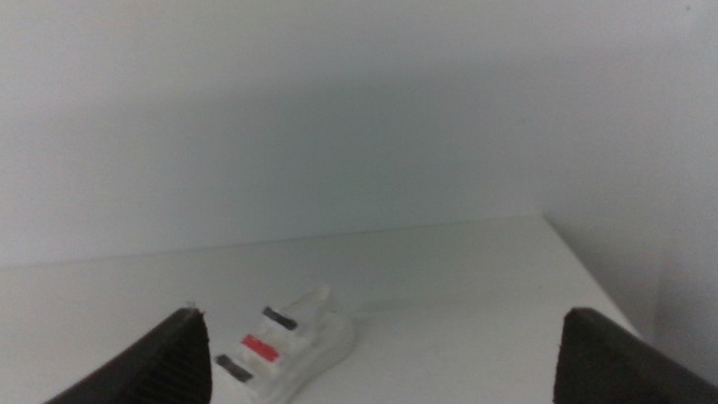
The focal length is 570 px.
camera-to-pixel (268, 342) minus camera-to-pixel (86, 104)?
Depth difference is -7.2 inches.

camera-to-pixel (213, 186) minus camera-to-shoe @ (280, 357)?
Depth difference is 9.6 inches.

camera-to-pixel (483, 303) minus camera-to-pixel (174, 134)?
Depth difference is -4.6 inches.

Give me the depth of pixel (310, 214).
The camera is 26.4 inches from pixel (310, 214).

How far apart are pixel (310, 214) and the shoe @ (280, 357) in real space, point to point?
11.0 inches

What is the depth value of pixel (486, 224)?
Roughly 26.5 inches.

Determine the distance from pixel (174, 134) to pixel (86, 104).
Somewhere around 3.7 inches.

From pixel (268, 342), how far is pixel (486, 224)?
13.3 inches

